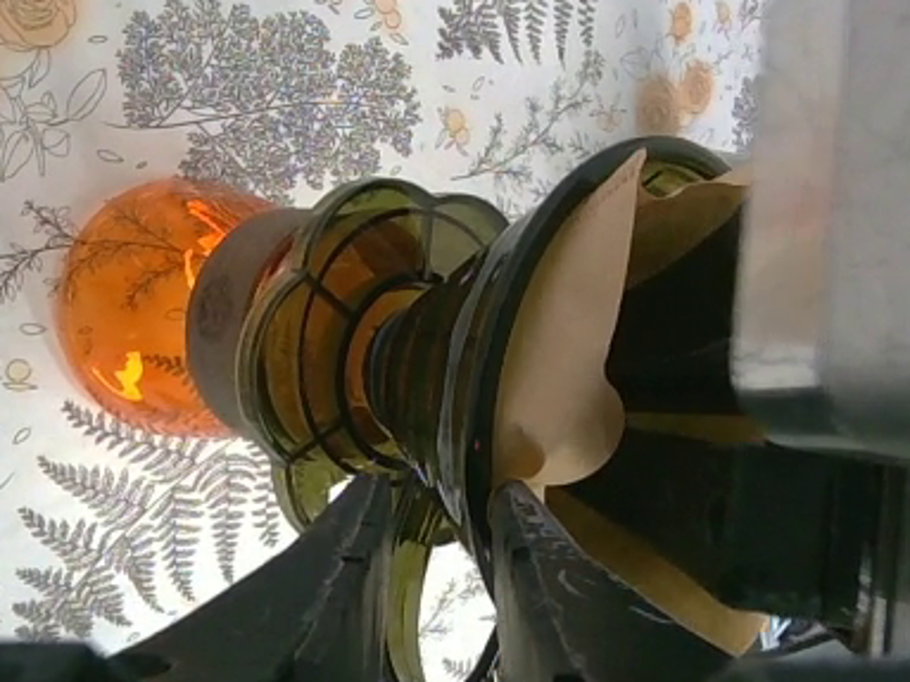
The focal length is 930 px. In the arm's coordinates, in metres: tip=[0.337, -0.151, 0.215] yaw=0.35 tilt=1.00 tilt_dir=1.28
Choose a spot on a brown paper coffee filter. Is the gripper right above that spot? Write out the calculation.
Brown paper coffee filter: at (566, 367)
Spot straight below the gripper: (10, 369)
Offset right in the image ≈ 0.013 m
Offset up in the image ≈ 0.022 m
Image right, in the arm's axes = (cos(yaw), sin(yaw)) = (cos(0.35), sin(0.35)) = (0.939, 0.343)
Image up, in the arm's axes = (-sin(yaw), cos(yaw)) = (-0.343, 0.939)
Move = offset right × image right + offset up × image up = 0.013 × (0.939, 0.343) + 0.022 × (-0.343, 0.939) = (0.005, 0.025) m
Target = tip + move = (0.337, -0.151) + (0.005, 0.025) = (0.342, -0.126) m
Length of the move = √(0.005² + 0.025²) = 0.025 m
Lined up (within 0.02 m)? 0.025 ≥ 0.02, so no
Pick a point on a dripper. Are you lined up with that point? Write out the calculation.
Dripper: at (350, 331)
Spot straight below the gripper: (10, 369)
Offset right in the image ≈ 0.024 m
Offset up in the image ≈ 0.022 m
Image right, in the arm's axes = (cos(yaw), sin(yaw)) = (cos(0.35), sin(0.35)) = (0.939, 0.343)
Image up, in the arm's axes = (-sin(yaw), cos(yaw)) = (-0.343, 0.939)
Move = offset right × image right + offset up × image up = 0.024 × (0.939, 0.343) + 0.022 × (-0.343, 0.939) = (0.015, 0.029) m
Target = tip + move = (0.337, -0.151) + (0.015, 0.029) = (0.352, -0.122) m
Length of the move = √(0.015² + 0.029²) = 0.033 m
Lined up (within 0.02 m)? 0.033 ≥ 0.02, so no
